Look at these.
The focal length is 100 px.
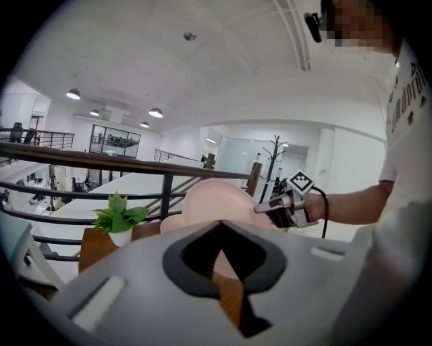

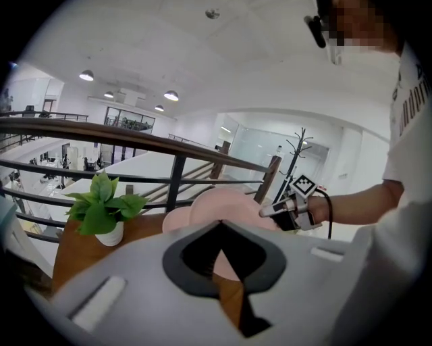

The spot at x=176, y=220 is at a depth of 0.34 m.
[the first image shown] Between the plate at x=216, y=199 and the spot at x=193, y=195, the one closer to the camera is the spot at x=193, y=195.
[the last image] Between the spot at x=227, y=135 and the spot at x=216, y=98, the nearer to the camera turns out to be the spot at x=216, y=98.
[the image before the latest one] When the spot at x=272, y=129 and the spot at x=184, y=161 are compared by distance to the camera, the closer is the spot at x=184, y=161.
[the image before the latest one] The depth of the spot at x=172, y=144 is 4.83 m.
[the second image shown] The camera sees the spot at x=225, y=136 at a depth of 4.05 m.
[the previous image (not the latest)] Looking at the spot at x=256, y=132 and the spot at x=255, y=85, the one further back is the spot at x=256, y=132.
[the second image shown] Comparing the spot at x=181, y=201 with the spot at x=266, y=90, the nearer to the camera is the spot at x=181, y=201.
